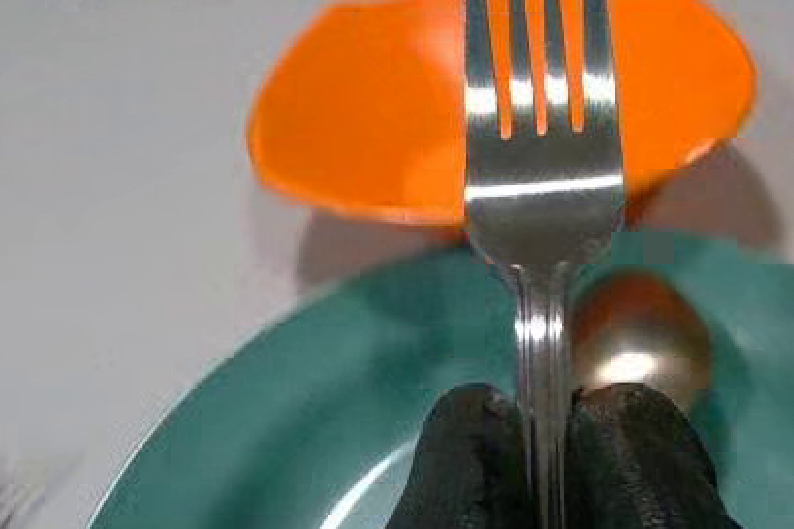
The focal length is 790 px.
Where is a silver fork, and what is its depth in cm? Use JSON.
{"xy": [545, 191], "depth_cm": 11.7}
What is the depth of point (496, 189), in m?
0.12
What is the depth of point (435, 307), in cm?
23.3
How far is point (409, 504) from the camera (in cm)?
7.6
